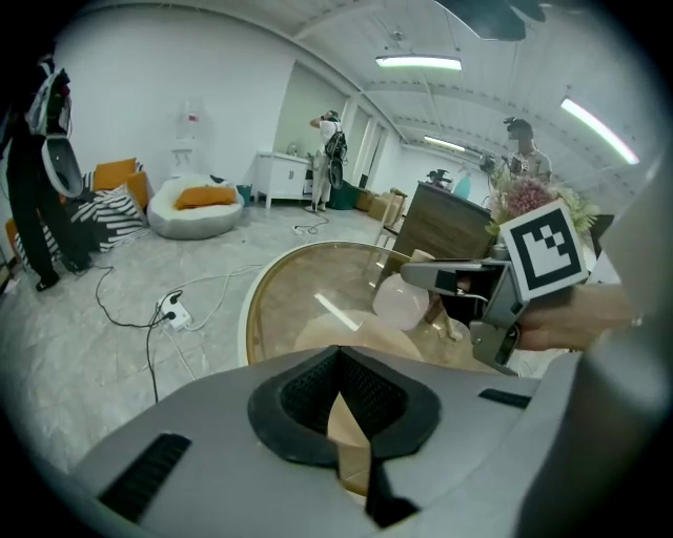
Quick one: depth of point x=353, y=165?
377 cm
Which is closer: point x=351, y=230, point x=476, y=244?
point x=476, y=244
Tell me how far into the scene point x=381, y=267 sits, measured from the camera.
54 cm
distance from camera to point x=402, y=163?
463 cm
